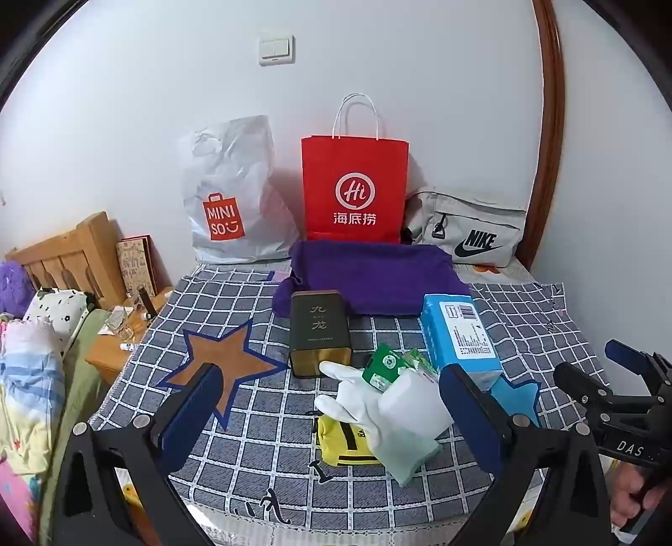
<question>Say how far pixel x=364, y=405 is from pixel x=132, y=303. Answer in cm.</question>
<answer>80.1 cm</answer>
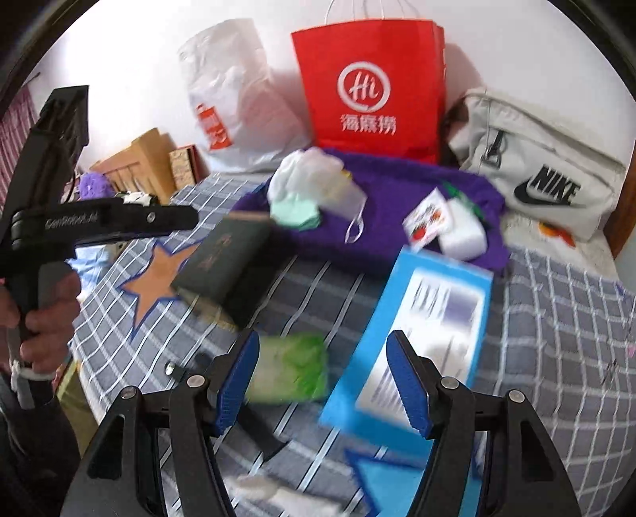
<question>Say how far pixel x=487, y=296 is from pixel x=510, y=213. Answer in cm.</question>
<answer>24.0 cm</answer>
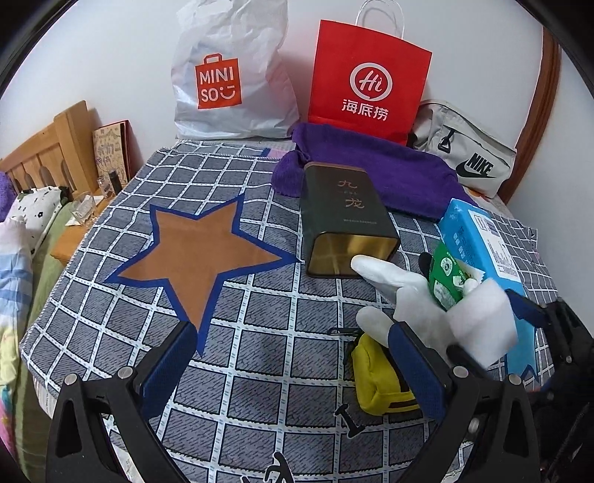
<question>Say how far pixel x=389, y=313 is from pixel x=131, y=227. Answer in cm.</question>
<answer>30.6 cm</answer>
